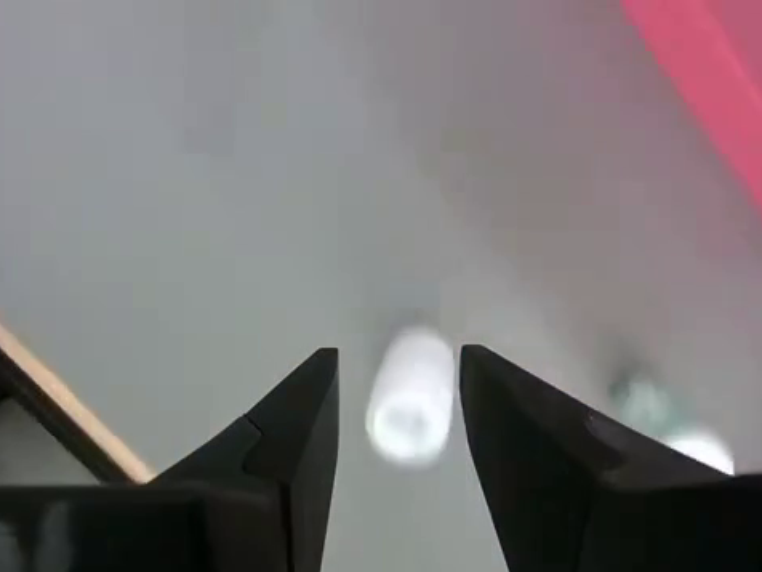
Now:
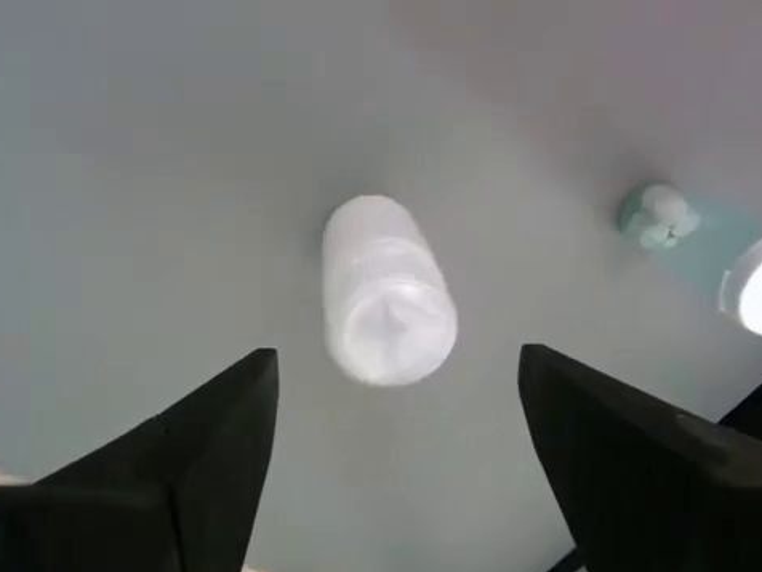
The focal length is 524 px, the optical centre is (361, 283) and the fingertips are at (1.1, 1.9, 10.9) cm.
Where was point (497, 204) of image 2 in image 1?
[517, 355]
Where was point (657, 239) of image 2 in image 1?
[634, 415]
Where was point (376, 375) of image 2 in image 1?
[402, 455]
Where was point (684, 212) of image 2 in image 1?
[656, 399]
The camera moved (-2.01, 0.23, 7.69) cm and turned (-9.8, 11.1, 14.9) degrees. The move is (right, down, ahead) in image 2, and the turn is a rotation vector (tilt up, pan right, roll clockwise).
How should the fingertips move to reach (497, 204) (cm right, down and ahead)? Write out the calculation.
In image 1: (517, 355)
Lens distortion: small
Corrected for the turn = (517, 355) rotated by (9.8, -11.1, -14.9) degrees = (413, 237)
Shift in x = 413 − 497 = -84 px
Pixels from centre = 413 − 361 = 52 px
Depth = (focal length × move right − pixels from centre × move ahead) ÷ shift = (524 × (-2.01) − 52 × 7.69) ÷ (-84) = (-1053.24 − 399.88) ÷ (-84) = -1453.12 ÷ (-84) = 17.3 cm
Right of the camera = (x − centre x) × depth ÷ focal length = (497 − 361) × 17.3 ÷ 524 = 4.5 cm
Down from the camera = (y − centre y) × depth ÷ focal length = (204 − 283) × 17.3 ÷ 524 = -2.6 cm
From the fingertips = (right, down, depth) − fingertips = (4.5, -2.6, 17.3) − (1.1, 1.9, 10.9) = (3.4, -4.5, 6.4) cm
Between the fingers? no
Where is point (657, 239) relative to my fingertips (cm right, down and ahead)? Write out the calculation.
In image 1: (634, 415)
Lens distortion: small
Corrected for the turn = (634, 415) rotated by (9.8, -11.1, -14.9) degrees = (524, 262)
Shift in x = 524 − 657 = -133 px
Pixels from centre = 524 − 361 = 163 px
Depth = (focal length × move right − pixels from centre × move ahead) ÷ shift = (524 × (-2.01) − 163 × 7.69) ÷ (-133) = (-1053.24 − 1253.47) ÷ (-133) = -2306.71 ÷ (-133) = 17.3 cm
Right of the camera = (x − centre x) × depth ÷ focal length = (657 − 361) × 17.3 ÷ 524 = 9.8 cm
Down from the camera = (y − centre y) × depth ÷ focal length = (239 − 283) × 17.3 ÷ 524 = -1.5 cm
From the fingertips = (right, down, depth) − fingertips = (9.8, -1.5, 17.3) − (1.1, 1.9, 10.9) = (8.7, -3.4, 6.4) cm
Between the fingers? no
